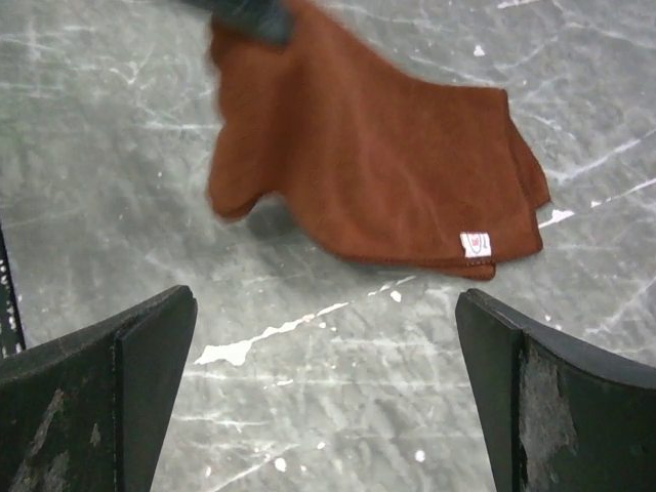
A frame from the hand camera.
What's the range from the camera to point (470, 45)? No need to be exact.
approx. 42cm

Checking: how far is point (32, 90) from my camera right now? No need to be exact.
approx. 37cm

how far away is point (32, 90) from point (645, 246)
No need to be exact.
approx. 53cm

